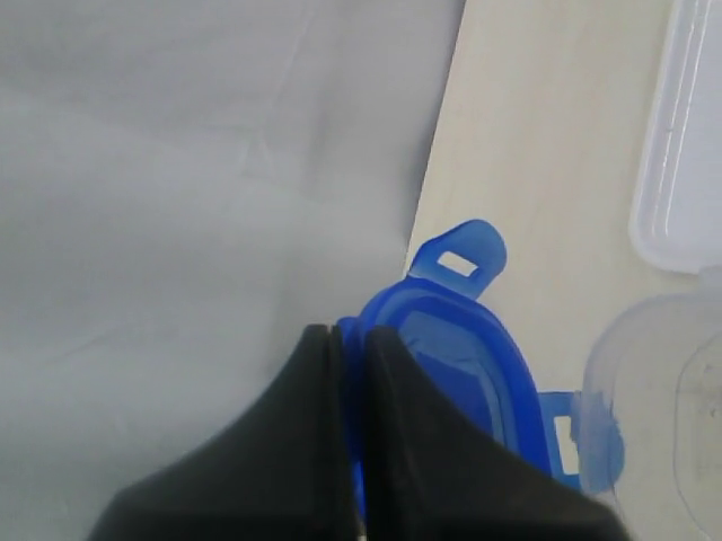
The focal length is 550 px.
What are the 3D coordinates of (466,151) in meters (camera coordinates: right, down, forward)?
(0.101, -0.087, 0.521)

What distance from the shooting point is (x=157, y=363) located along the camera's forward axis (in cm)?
48.3

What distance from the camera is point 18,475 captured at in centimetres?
43.7

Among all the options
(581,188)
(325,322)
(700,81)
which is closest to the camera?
(700,81)

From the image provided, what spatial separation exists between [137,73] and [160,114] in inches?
1.38

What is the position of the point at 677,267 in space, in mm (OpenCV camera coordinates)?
(180, 13, 316)

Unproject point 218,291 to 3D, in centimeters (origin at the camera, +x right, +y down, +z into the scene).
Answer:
(-12.7, 4.2, 50.2)

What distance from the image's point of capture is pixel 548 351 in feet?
1.290

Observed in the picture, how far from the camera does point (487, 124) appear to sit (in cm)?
50.1

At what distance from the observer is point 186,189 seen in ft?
1.572

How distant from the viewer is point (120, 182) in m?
0.455

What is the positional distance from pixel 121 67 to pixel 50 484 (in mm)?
338

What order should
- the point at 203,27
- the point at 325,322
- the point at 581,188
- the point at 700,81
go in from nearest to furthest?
the point at 700,81, the point at 581,188, the point at 203,27, the point at 325,322

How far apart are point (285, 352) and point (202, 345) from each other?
81 millimetres

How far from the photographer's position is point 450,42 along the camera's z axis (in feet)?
1.907

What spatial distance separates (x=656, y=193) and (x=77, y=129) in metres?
0.414

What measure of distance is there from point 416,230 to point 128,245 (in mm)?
274

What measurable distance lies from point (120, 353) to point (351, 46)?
34.7 centimetres

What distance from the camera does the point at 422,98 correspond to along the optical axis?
1.887ft

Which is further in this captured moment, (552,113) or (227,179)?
(227,179)

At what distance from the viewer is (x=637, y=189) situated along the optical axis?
34.3 cm

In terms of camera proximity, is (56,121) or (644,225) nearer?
(644,225)
